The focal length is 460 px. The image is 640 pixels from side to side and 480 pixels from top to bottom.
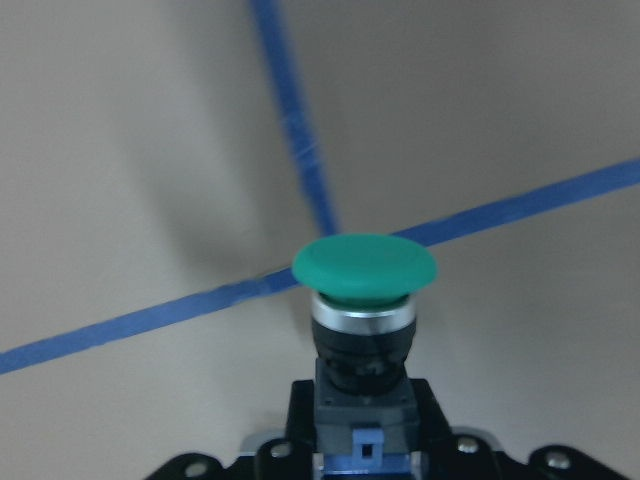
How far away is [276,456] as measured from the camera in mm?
110

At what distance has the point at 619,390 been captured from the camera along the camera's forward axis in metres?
0.212

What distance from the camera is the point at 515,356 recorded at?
0.209 metres

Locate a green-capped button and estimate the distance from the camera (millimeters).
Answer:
[364,269], 134 millimeters

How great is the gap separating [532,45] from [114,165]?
173 millimetres

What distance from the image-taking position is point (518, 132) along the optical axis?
0.606 feet

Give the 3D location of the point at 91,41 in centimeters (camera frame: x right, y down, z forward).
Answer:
(-9.1, -7.9, 18.1)

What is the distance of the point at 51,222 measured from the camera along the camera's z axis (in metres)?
0.200

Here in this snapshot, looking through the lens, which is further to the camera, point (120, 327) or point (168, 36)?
point (120, 327)

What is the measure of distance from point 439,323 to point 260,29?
14.3 cm

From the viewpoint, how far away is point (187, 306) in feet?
0.678

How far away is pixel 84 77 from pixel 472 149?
0.519 ft

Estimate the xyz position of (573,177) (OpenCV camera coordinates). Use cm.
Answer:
(10.2, -2.6, 18.9)

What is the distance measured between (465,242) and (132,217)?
5.59 inches

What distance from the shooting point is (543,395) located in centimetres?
21.4

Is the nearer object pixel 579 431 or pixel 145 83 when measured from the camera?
pixel 145 83

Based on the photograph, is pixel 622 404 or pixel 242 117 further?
pixel 622 404

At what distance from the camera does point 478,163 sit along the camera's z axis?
0.188 meters
